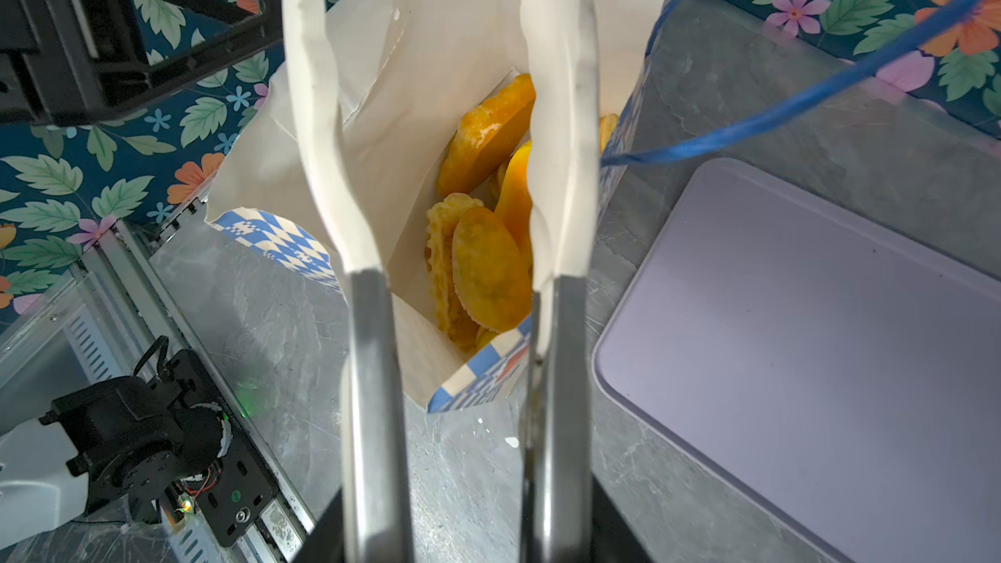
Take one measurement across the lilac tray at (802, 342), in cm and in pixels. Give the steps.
Actual size: about 27.2 cm
Edges: (779, 517), (931, 250)
Apparent size = sqrt((931 - 779)^2 + (517 - 250)^2) = 307 px
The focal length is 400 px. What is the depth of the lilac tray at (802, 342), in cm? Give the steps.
Depth = focal length * actual size / apparent size = 400 * 27.2 / 307 = 35.4 cm
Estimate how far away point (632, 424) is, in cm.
37.5
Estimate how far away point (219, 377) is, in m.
0.46
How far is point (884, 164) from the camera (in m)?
0.41
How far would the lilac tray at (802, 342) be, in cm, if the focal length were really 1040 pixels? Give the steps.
Depth = focal length * actual size / apparent size = 1040 * 27.2 / 307 = 92.1 cm
